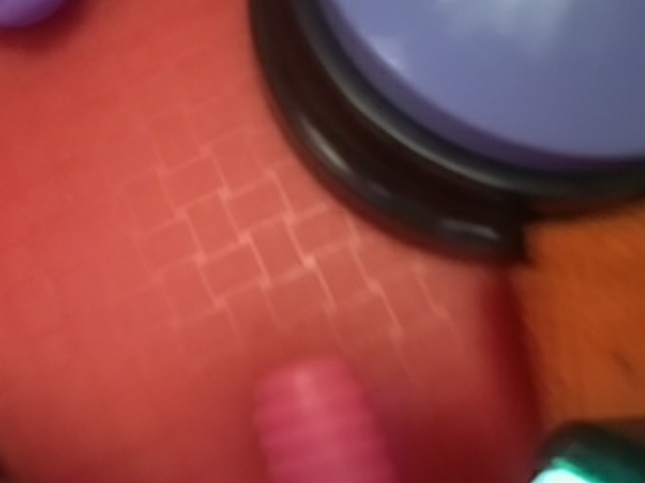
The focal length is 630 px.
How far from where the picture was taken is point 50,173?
5.52 inches

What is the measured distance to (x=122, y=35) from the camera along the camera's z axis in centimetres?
14.6

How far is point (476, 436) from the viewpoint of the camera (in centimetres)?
13.8

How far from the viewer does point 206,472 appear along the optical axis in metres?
0.134

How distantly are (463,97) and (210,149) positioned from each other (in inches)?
2.33

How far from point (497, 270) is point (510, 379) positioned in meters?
0.025

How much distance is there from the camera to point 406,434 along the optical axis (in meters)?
0.137

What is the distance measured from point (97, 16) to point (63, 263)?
0.058 m

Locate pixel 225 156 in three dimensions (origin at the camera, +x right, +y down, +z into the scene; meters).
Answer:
(-0.022, -0.019, 0.145)

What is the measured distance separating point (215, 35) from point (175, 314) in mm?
66

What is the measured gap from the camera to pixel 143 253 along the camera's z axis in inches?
5.50

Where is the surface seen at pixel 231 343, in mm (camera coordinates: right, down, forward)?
(-20, 23, 138)

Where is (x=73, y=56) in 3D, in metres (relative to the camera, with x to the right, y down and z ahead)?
(-0.057, -0.043, 0.145)

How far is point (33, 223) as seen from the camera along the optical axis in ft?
0.453

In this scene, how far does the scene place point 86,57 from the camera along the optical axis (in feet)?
0.475

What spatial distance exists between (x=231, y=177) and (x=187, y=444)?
0.060 metres

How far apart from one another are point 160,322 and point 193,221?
0.93 inches

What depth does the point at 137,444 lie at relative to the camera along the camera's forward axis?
133 millimetres
